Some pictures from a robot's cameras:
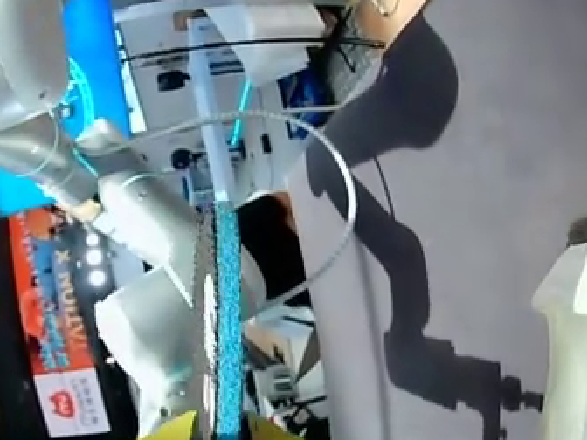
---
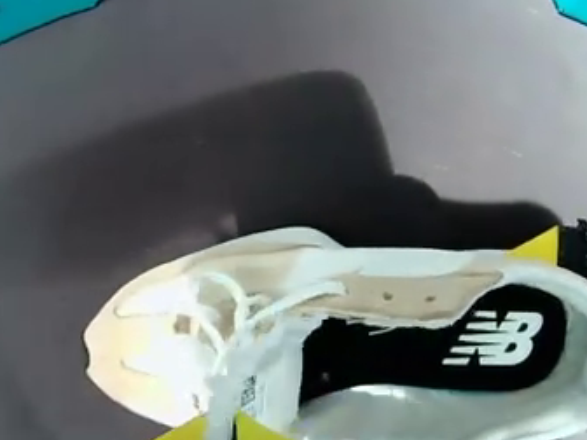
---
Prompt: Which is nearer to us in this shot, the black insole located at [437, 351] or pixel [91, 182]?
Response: The black insole located at [437, 351].

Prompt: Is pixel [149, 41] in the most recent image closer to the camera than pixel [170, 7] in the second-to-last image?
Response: Yes.

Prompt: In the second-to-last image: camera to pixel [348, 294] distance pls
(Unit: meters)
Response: Approx. 0.72m.

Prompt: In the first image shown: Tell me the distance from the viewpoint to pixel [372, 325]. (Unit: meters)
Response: Approx. 0.63m.

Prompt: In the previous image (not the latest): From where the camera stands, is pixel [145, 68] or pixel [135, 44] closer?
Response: Pixel [135, 44].

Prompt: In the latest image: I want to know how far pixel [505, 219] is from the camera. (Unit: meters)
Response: Approx. 0.22m.

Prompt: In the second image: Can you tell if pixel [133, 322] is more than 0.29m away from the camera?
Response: No.

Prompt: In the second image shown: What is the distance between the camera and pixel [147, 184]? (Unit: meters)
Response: Approx. 0.23m.

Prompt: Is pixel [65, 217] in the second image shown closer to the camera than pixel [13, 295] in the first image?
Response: Yes.

